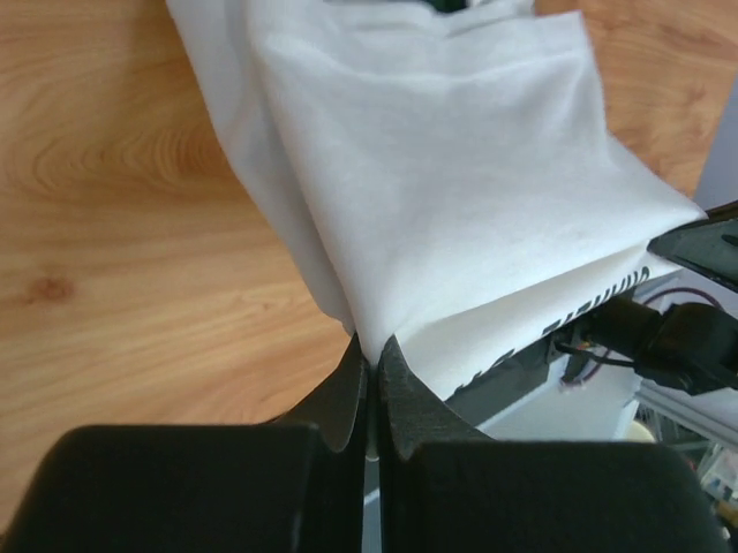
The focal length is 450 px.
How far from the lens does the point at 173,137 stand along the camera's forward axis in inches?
7.51

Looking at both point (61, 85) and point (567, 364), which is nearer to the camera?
point (61, 85)

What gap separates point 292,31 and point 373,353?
0.460ft

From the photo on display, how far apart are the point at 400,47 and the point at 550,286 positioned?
136 millimetres

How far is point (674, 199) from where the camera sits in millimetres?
250

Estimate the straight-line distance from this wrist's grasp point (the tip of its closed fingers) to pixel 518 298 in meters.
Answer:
0.076

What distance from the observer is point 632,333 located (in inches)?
18.96

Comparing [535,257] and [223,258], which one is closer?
[535,257]

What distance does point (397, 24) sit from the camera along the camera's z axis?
0.726ft

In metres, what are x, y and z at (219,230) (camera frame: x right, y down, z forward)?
(-0.077, -0.024, 0.219)

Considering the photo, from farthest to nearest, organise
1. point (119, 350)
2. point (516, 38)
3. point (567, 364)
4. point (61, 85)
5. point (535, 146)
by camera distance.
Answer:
point (567, 364)
point (516, 38)
point (535, 146)
point (119, 350)
point (61, 85)

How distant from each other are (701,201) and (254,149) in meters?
0.761

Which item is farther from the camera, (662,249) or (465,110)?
(662,249)

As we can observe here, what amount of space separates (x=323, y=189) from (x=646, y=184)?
194 mm

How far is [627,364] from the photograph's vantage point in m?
0.486

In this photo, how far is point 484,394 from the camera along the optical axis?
44.1 cm

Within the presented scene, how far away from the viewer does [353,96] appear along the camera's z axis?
195 mm

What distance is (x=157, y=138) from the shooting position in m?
0.187

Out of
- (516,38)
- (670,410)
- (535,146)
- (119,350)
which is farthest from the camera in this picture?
(670,410)

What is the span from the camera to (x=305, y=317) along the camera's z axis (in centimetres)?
27.2

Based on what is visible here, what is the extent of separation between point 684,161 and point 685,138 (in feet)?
0.118

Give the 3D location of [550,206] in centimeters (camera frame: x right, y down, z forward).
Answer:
(8.1, -3.4, 21.0)

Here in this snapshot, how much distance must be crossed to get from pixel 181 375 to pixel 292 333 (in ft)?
0.215

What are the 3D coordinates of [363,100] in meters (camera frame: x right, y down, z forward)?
(-0.006, -0.079, 0.198)

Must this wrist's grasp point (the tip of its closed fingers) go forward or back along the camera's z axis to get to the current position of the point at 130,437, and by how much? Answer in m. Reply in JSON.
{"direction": "back", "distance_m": 0.116}

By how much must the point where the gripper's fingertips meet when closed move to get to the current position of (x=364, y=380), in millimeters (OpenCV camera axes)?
(-2, 2, -48)

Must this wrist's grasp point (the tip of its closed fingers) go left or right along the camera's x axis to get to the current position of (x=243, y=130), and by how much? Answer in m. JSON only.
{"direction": "left", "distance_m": 0.050}
